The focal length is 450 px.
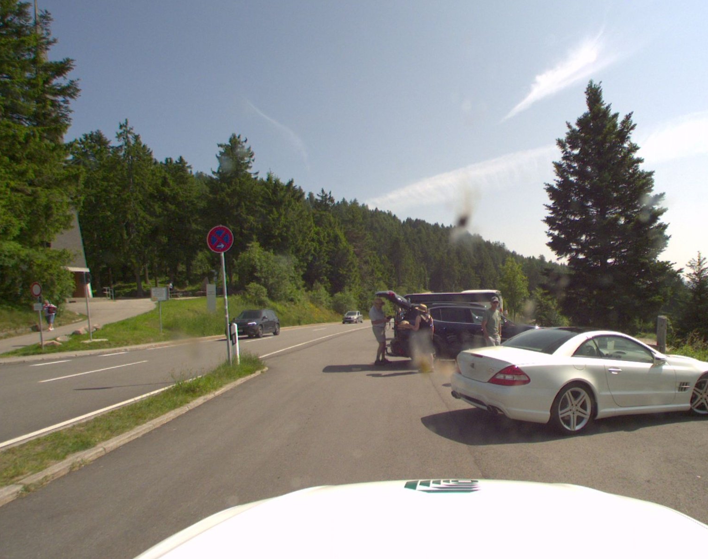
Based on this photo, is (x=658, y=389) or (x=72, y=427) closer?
(x=658, y=389)

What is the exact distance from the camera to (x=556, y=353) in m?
5.35

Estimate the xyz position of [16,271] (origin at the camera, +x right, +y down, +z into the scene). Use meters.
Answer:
(-20.30, -0.33, 32.42)

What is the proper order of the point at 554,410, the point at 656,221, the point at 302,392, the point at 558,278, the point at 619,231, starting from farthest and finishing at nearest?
the point at 558,278
the point at 619,231
the point at 656,221
the point at 302,392
the point at 554,410

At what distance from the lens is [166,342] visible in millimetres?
27319

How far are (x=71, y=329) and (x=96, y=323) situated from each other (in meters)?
2.38

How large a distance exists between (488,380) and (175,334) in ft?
90.0

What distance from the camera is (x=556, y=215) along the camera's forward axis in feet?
65.0

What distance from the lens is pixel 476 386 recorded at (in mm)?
5546

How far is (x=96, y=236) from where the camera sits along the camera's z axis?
64322 mm

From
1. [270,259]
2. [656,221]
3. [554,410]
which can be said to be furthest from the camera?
[270,259]

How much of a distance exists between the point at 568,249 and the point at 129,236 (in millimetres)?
58202

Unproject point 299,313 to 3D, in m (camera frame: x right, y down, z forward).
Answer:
(-6.01, 4.11, 56.15)

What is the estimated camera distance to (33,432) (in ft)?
21.2

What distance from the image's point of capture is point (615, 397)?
5.30 metres

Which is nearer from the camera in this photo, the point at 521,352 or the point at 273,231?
the point at 521,352

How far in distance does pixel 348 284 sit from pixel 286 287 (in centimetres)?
2621

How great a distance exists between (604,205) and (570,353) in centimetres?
1552

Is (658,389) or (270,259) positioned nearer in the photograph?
(658,389)

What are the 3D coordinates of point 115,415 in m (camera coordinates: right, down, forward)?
(-3.15, 1.86, 6.76)

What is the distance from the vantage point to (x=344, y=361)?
42.4 feet

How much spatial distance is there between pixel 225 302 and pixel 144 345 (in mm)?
22049

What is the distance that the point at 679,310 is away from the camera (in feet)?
81.2
